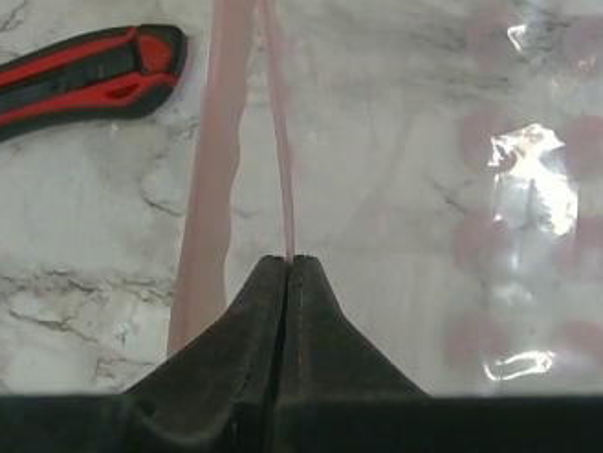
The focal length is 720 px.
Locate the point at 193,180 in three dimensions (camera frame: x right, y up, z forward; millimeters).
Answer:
(-48, 21, 321)

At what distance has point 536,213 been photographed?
287 mm

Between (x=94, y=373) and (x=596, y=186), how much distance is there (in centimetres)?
23.2

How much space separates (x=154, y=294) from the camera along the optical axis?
1.069 ft

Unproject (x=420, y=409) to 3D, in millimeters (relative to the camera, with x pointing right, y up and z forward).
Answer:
(6, -9, 34)

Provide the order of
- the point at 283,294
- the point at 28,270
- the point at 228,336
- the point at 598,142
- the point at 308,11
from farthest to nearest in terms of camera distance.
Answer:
1. the point at 28,270
2. the point at 308,11
3. the point at 598,142
4. the point at 283,294
5. the point at 228,336

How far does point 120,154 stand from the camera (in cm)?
32.9

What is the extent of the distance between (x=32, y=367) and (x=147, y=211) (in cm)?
9.2

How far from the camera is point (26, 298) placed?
34.1 cm

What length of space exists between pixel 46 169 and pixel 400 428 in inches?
13.00

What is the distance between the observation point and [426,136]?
29.6 cm

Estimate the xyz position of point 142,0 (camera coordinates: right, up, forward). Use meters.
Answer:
(-0.073, 0.103, 0.325)

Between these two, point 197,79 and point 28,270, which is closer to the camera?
point 197,79

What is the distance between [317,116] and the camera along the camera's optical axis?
12.08 inches

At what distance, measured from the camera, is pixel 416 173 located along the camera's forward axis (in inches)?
11.71

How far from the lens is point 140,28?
310mm

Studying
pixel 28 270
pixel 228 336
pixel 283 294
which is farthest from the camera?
pixel 28 270

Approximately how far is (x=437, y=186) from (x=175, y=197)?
0.116 m

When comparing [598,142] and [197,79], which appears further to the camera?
[197,79]

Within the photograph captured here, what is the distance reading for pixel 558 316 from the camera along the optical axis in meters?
0.285

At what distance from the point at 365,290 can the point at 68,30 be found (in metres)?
0.183

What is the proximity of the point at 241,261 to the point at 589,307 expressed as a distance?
0.145 metres

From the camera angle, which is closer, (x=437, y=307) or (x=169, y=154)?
(x=437, y=307)
